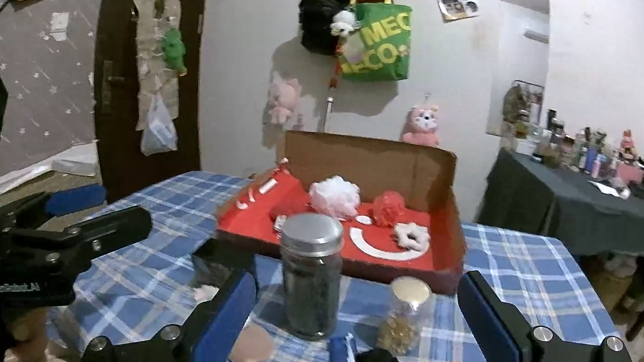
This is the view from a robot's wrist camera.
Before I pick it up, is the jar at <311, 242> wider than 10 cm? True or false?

false

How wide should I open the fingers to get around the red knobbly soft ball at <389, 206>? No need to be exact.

I'd say 6 cm.

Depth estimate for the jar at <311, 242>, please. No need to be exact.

Roughly 23 cm.

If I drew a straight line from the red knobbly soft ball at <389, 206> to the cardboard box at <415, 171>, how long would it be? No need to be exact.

Just about 10 cm.

